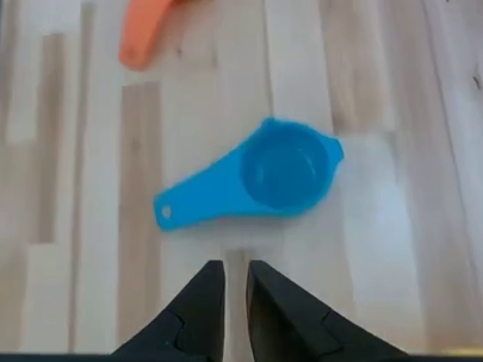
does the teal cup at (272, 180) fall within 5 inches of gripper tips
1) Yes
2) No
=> 2
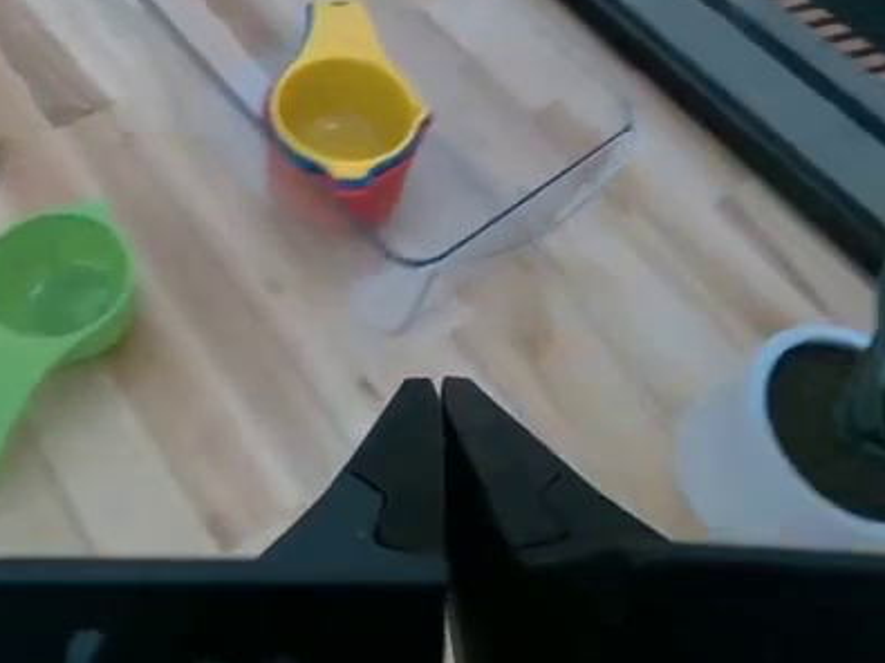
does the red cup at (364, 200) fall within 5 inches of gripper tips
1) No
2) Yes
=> 1
